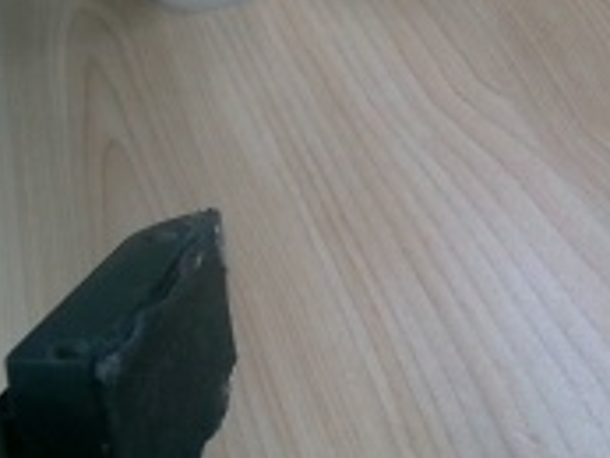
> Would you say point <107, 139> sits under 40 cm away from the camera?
yes
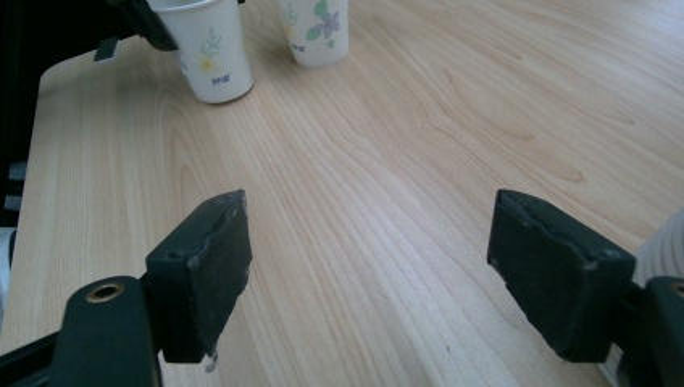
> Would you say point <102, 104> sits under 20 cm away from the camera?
no
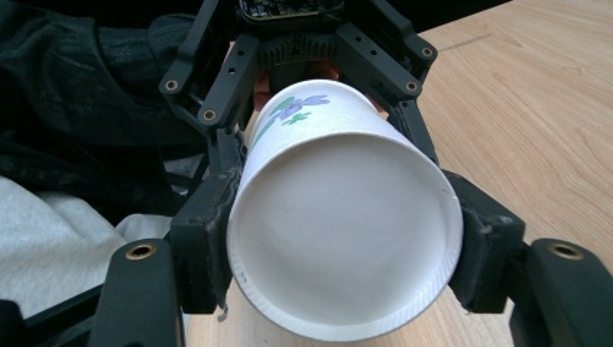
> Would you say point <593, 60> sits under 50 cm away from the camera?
yes
